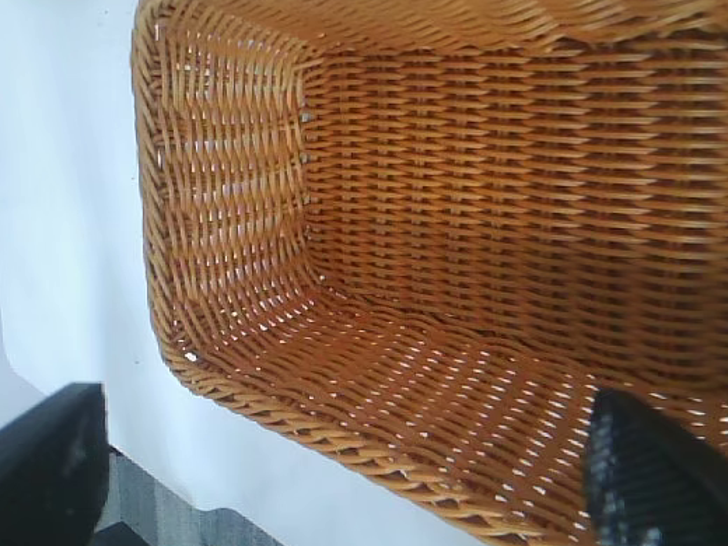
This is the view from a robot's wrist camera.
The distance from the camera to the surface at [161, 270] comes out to 34 cm.
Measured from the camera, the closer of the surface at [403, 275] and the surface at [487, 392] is the surface at [487, 392].
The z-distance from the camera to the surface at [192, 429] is 53 cm.
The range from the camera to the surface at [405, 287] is 34 cm.
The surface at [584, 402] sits 27 cm from the camera.
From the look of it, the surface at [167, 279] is 34 cm from the camera.
